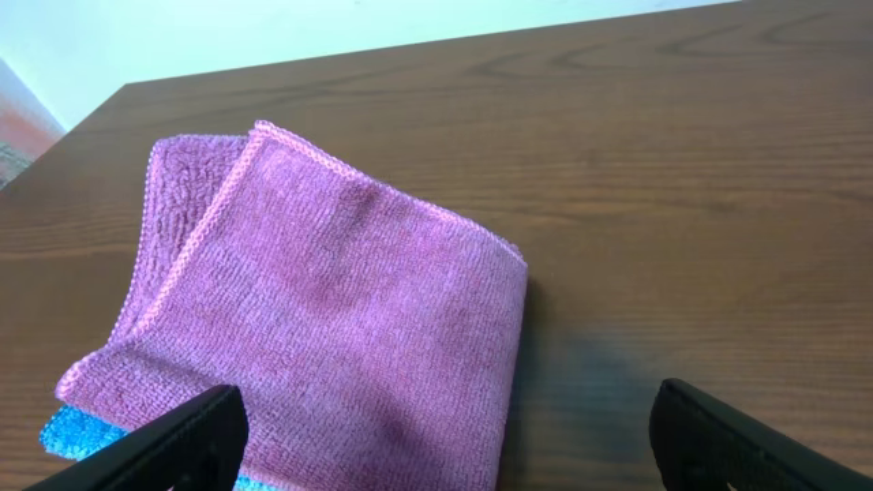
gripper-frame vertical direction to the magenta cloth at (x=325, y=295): Down
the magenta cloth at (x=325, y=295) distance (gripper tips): 91 millimeters
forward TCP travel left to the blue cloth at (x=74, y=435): 48 millimeters
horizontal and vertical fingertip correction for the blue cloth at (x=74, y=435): Left by 140 millimeters, down by 68 millimeters
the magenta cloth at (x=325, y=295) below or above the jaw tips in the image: Above
